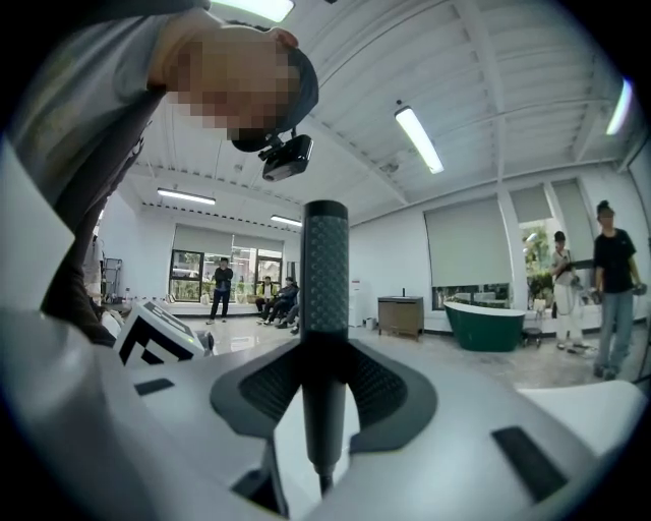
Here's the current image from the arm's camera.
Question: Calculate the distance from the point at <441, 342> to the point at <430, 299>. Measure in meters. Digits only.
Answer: 0.86

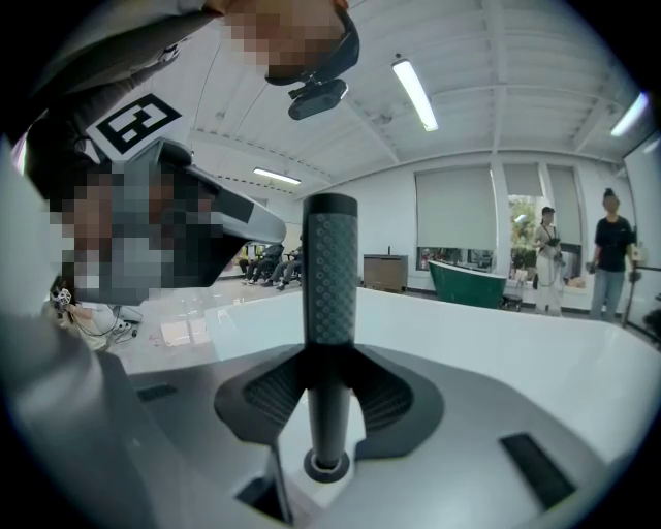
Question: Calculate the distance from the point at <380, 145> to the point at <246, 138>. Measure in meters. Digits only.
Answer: 2.37

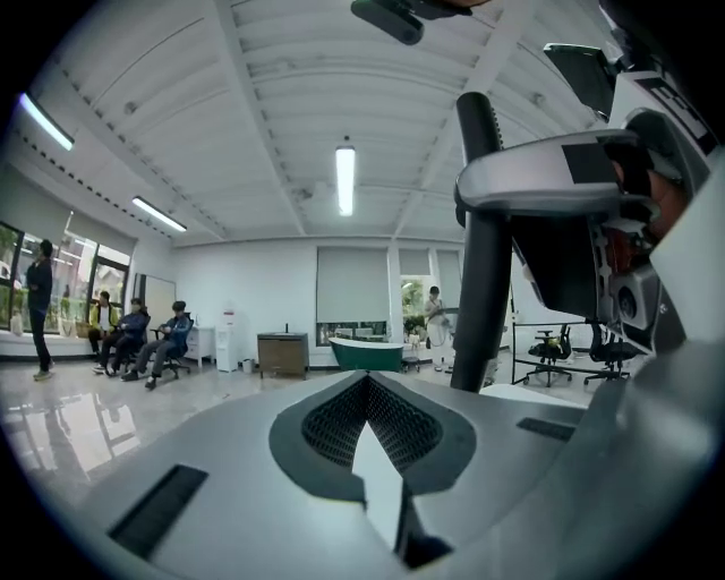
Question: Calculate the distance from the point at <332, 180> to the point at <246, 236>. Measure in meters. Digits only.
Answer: 2.27

